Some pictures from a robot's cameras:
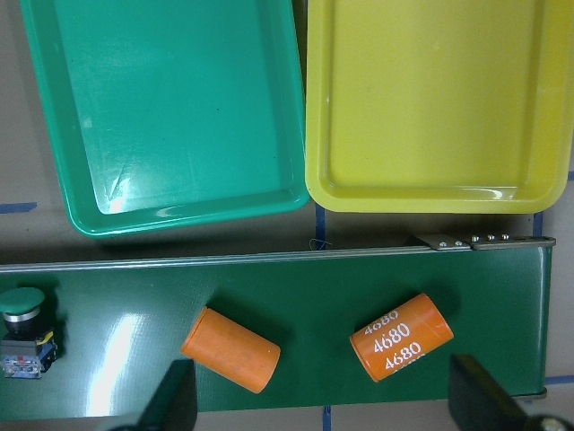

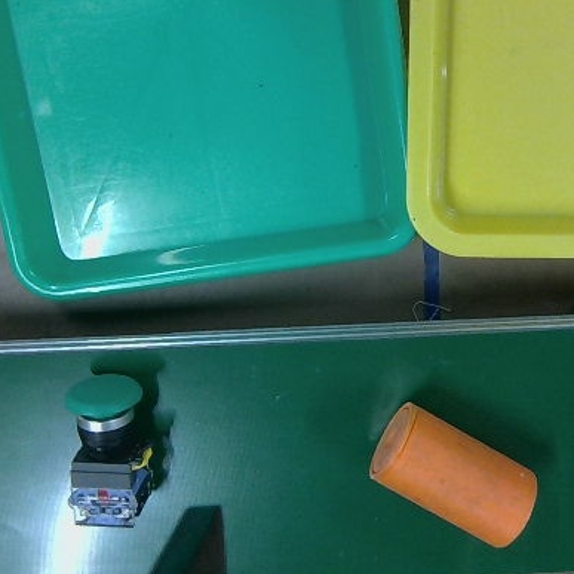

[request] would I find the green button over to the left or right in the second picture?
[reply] left
